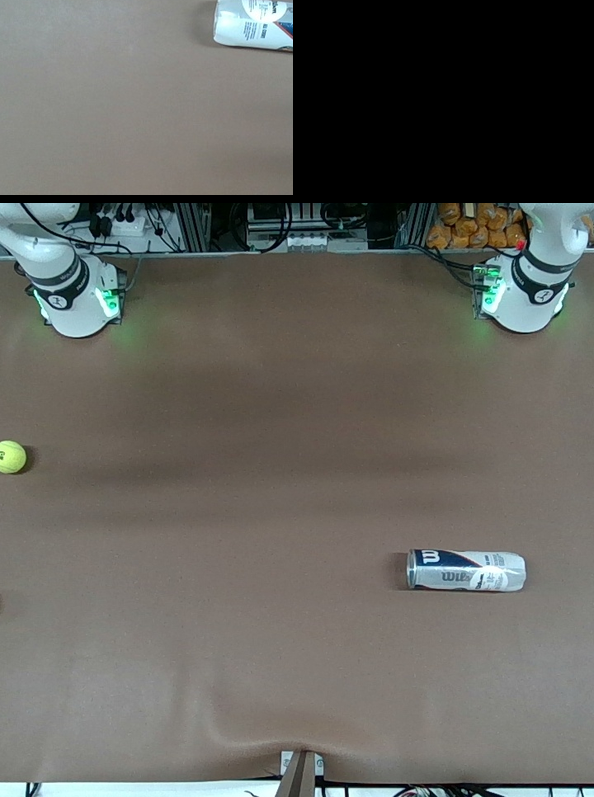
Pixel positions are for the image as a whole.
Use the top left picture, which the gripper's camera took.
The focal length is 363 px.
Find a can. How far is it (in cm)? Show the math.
Position in the image: (284, 25)
Opposite edges: (282, 51), (287, 2)
Span in pixels = √((287 - 282)² + (51 - 2)²) = 49 px
Real span ≈ 7.4 cm
Depth = focal length × real span / span in pixels = 363 × 7.4 / 49 = 54.8 cm
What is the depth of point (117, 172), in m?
0.667
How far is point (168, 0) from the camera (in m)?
0.607
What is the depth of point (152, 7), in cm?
61.0
